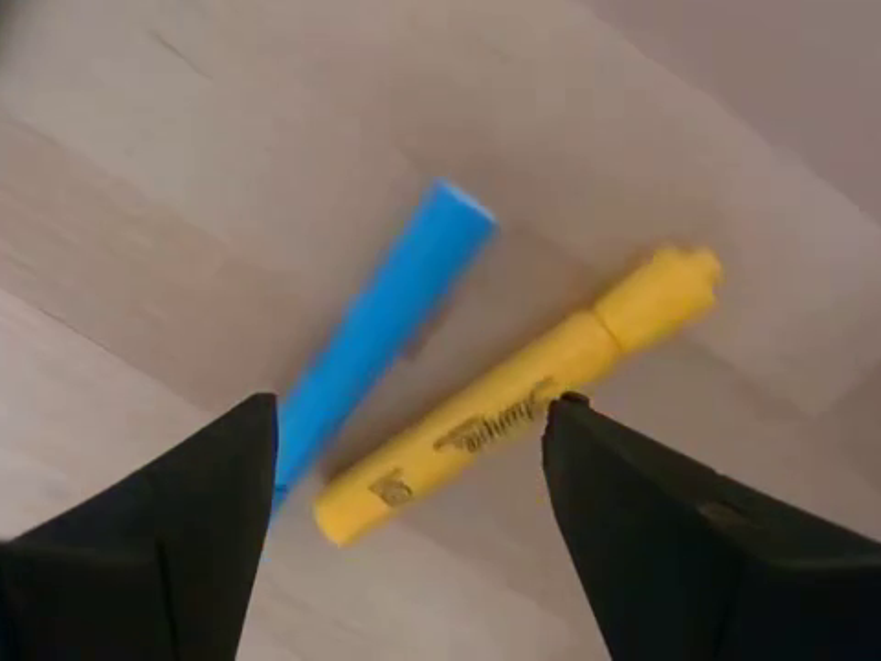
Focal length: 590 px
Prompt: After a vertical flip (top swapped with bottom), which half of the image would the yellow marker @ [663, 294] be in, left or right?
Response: right

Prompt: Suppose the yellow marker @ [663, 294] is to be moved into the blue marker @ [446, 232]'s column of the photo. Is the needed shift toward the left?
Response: yes

